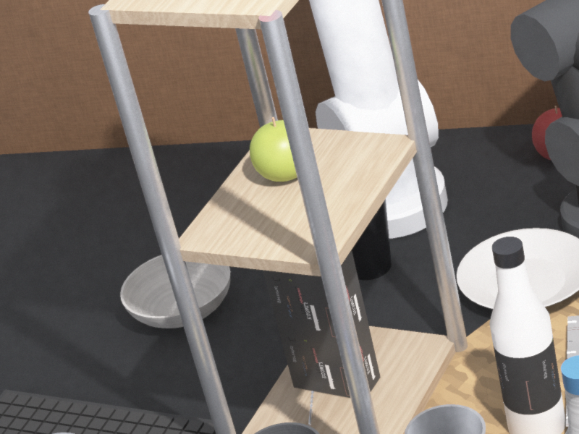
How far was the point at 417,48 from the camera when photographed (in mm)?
2242

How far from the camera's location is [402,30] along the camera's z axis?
66.45 inches

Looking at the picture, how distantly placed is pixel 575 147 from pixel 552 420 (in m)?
0.350

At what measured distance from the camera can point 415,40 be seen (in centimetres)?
223.6

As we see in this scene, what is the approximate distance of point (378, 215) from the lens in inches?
78.99

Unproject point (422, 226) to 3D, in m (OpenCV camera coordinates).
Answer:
(0.163, 0.011, 2.113)

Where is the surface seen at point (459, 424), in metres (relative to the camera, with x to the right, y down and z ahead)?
(0.170, 0.207, 1.712)

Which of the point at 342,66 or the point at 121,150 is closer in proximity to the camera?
the point at 342,66

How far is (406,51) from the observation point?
1701 mm

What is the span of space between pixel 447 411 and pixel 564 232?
1.276ft

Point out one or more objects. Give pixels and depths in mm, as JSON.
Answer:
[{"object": "bottle", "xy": [524, 347], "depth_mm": 1691}]

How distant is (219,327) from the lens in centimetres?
204.0

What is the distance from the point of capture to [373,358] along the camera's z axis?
1857mm

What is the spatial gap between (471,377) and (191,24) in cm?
57.5

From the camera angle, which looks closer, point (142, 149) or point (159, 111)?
point (142, 149)

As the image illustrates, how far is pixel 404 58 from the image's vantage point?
170.5 cm

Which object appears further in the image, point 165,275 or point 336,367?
point 165,275

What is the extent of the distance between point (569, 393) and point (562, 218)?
0.664m
